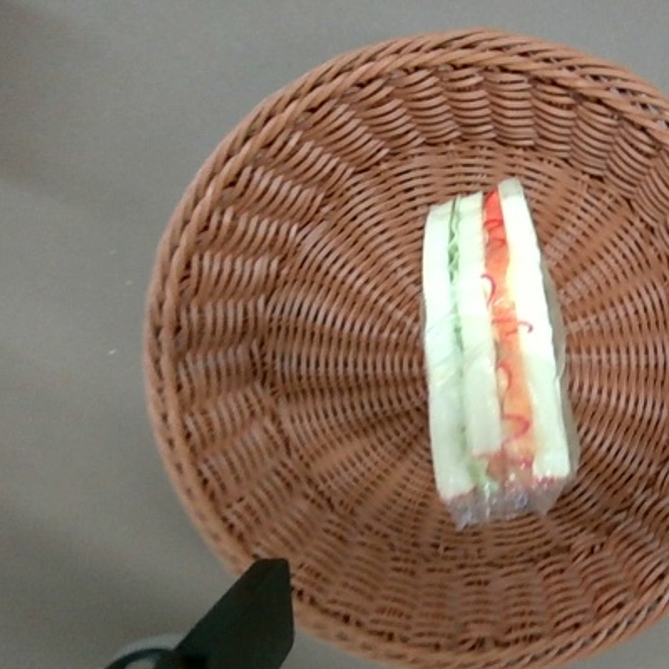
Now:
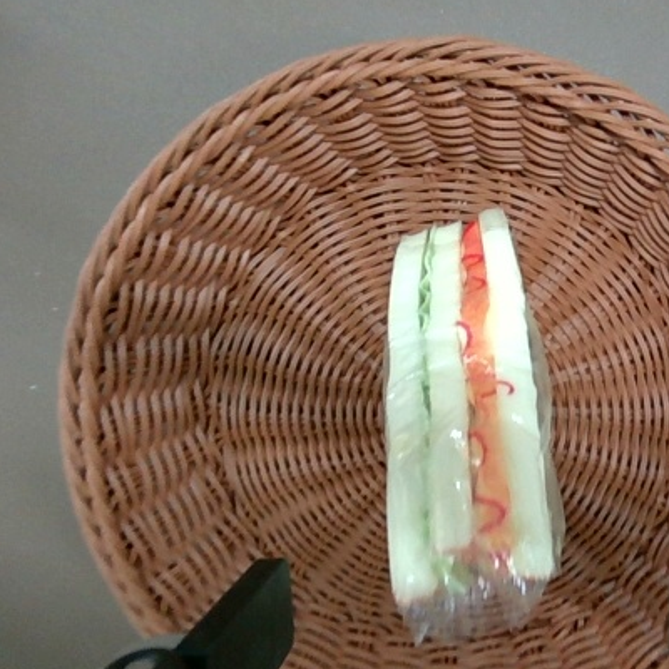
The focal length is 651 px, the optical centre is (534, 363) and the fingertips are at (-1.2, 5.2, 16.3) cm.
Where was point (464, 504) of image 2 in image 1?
[494, 417]
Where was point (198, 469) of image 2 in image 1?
[257, 418]
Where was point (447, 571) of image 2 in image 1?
[482, 472]
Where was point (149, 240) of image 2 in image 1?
[215, 215]
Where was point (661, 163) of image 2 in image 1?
[655, 132]
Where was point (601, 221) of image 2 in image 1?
[605, 188]
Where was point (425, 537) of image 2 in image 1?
[463, 446]
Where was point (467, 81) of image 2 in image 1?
[484, 67]
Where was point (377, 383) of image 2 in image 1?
[412, 337]
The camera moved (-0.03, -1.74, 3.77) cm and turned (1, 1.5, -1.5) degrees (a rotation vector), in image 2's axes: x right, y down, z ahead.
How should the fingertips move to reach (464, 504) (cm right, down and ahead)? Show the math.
Match in image 1: (494, 417)
Lens distortion: small
Corrected for the turn = (494, 417) rotated by (-1, -1.5, 1.5) degrees = (475, 427)
Parallax in y = 427 − 504 = -77 px
Pixels from centre = 427 − 363 = 64 px
Depth = (focal length × move down − pixels from centre × move ahead) ÷ parallax = (651 × (-1.74) − 64 × 3.77) ÷ (-77) = (-1132.74 − 241.28) ÷ (-77) = -1374.02 ÷ (-77) = 17.8 cm
Right of the camera = (x − centre x) × depth ÷ focal length = (464 − 534) × 17.8 ÷ 651 = -1.9 cm
Down from the camera = (y − centre y) × depth ÷ focal length = (504 − 363) × 17.8 ÷ 651 = 3.9 cm
Offset = (right, down, depth) − fingertips = (-1.9, 3.9, 17.8) − (-1.2, 5.2, 16.3) = (-0.7, -1.3, 1.5) cm
Would closing now pinch that exact spot? no
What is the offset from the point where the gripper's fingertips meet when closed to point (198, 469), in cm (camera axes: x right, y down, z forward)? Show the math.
Match in image 1: (257, 418)
Lens distortion: small
Corrected for the turn = (257, 418) rotated by (-1, -1.5, 1.5) degrees = (235, 423)
Parallax in y = 423 − 469 = -46 px
Pixels from centre = 423 − 363 = 60 px
Depth = (focal length × move down − pixels from centre × move ahead) ÷ parallax = (651 × (-1.74) − 60 × 3.77) ÷ (-46) = (-1132.74 − 226.2) ÷ (-46) = -1358.94 ÷ (-46) = 29.5 cm
Right of the camera = (x − centre x) × depth ÷ focal length = (198 − 534) × 29.5 ÷ 651 = -15.2 cm
Down from the camera = (y − centre y) × depth ÷ focal length = (469 − 363) × 29.5 ÷ 651 = 4.8 cm
Offset = (right, down, depth) − fingertips = (-15.2, 4.8, 29.5) − (-1.2, 5.2, 16.3) = (-14.0, -0.4, 13.2) cm
Would closing now pinch that exact spot? no
